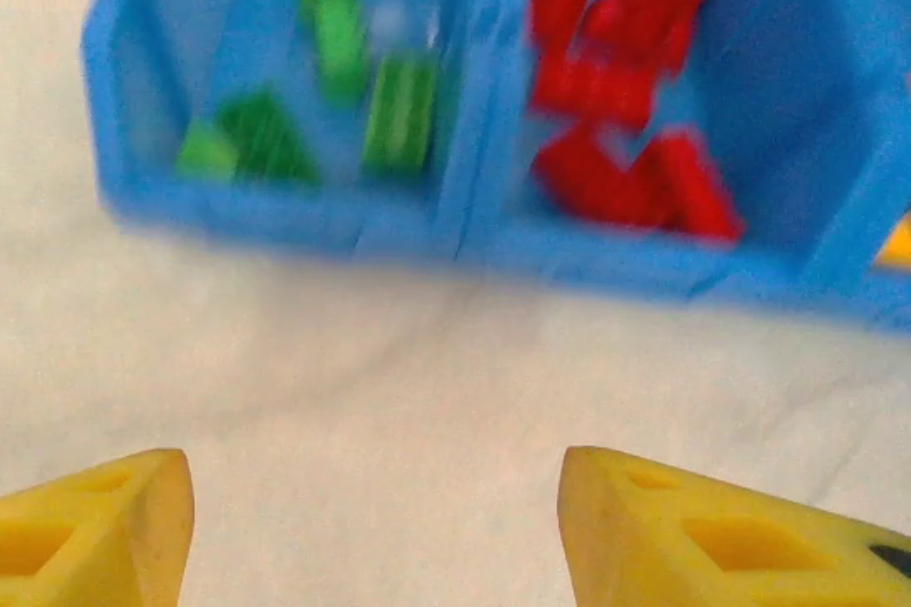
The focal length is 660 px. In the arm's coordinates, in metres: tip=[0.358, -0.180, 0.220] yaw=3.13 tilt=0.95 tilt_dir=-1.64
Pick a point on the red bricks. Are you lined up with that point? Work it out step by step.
Red bricks: at (620, 85)
Where the gripper would land, going straight down: (331, 549)
Gap right in the image ≈ 0.151 m
Gap up in the image ≈ 0.226 m
Image right, in the arm's axes = (cos(yaw), sin(yaw)) = (cos(3.13), sin(3.13)) = (-1.000, 0.012)
Image up, in the arm's axes = (-sin(yaw), cos(yaw)) = (-0.012, -1.000)
Move = gap right × image right + gap up × image up = 0.151 × (-1.000, 0.012) + 0.226 × (-0.012, -1.000) = (-0.154, -0.224) m
New position = tip + move = (0.358, -0.180) + (-0.154, -0.224) = (0.204, -0.404) m
Length of the move = √((-0.154)² + (-0.224)²) = 0.272 m
Lined up (within 0.02 m)? 0.272 ≥ 0.02, so no
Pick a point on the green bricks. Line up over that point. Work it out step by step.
Green bricks: at (331, 85)
Where the gripper would land, going straight down: (331, 549)
Gap right in the image ≈ -0.006 m
Gap up in the image ≈ 0.223 m
Image right, in the arm's axes = (cos(yaw), sin(yaw)) = (cos(3.13), sin(3.13)) = (-1.000, 0.012)
Image up, in the arm's axes = (-sin(yaw), cos(yaw)) = (-0.012, -1.000)
Move = gap right × image right + gap up × image up = -0.006 × (-1.000, 0.012) + 0.223 × (-0.012, -1.000) = (0.003, -0.223) m
New position = tip + move = (0.358, -0.180) + (0.003, -0.223) = (0.361, -0.403) m
Length of the move = √(0.003² + (-0.223)²) = 0.223 m
Lined up already (within 0.02 m)? 0.223 ≥ 0.02, so no
